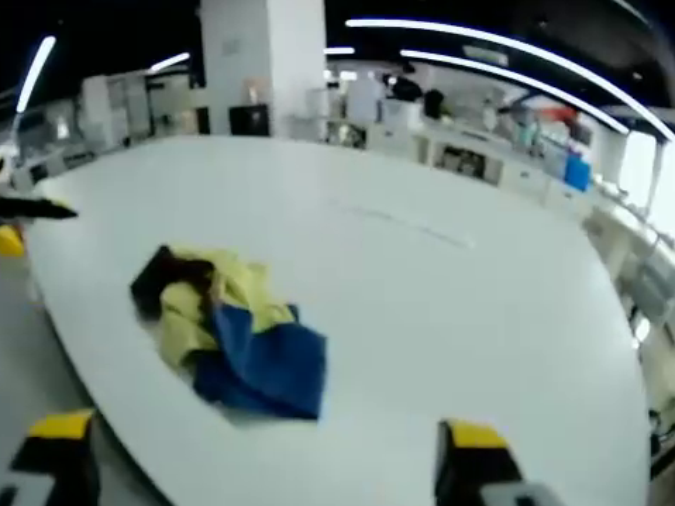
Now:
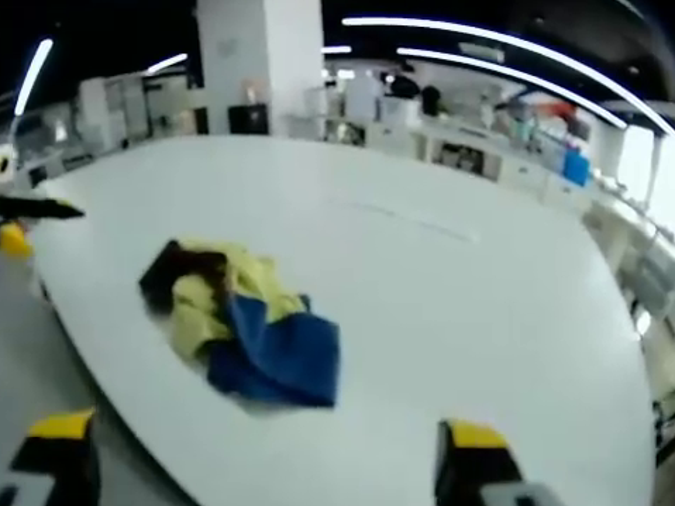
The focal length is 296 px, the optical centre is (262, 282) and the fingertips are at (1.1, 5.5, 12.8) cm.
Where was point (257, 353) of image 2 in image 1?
[242, 364]
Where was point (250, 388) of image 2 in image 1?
[234, 399]
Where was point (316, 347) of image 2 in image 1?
[303, 358]
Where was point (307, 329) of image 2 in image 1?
[295, 340]
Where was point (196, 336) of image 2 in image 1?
[183, 345]
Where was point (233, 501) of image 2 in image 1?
out of view
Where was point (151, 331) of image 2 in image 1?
[141, 338]
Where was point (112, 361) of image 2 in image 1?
[102, 366]
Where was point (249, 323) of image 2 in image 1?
[235, 333]
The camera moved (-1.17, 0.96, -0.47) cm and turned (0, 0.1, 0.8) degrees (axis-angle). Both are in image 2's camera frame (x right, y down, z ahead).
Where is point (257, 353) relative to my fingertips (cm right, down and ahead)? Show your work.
Same point in image 1: (242, 364)
Lens distortion: small
Corrected for the turn = (242, 364) rotated by (0, -0.1, -0.8) degrees = (243, 364)
Disparity in x = 243 - 257 = -14 px
Pixels from centre = 243 - 262 = -19 px
Depth = (focal length * move right - pixels from centre * move ahead) / disparity = (296 * (-1.17) - (-19) * (-0.47)) / (-14) = (-346.32 - 8.93) / (-14) = -355.25 / (-14) = 25.4 cm
Right of the camera = (x - centre x) * depth / focal length = (257 - 262) * 25.4 / 296 = -0.4 cm
Down from the camera = (y - centre y) * depth / focal length = (353 - 282) * 25.4 / 296 = 6.1 cm
From the fingertips = (right, down, depth) - fingertips = (-0.4, 6.1, 25.4) - (1.1, 5.5, 12.8) = (-1.5, 0.6, 12.6) cm
Between the fingers? no
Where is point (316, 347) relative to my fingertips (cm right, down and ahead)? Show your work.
Same point in image 1: (303, 358)
Lens distortion: small
Corrected for the turn = (303, 358) rotated by (0, -0.1, -0.8) degrees = (304, 357)
Disparity in x = 304 - 316 = -12 px
Pixels from centre = 304 - 262 = 42 px
Depth = (focal length * move right - pixels from centre * move ahead) / disparity = (296 * (-1.17) - 42 * (-0.47)) / (-12) = (-346.32 - (-19.74)) / (-12) = -326.58 / (-12) = 27.2 cm
Right of the camera: about 5.1 cm
Down from the camera: about 6.1 cm
From the fingertips = (right, down, depth) - fingertips = (5.1, 6.1, 27.2) - (1.1, 5.5, 12.8) = (4.0, 0.6, 14.4) cm
Between the fingers? no
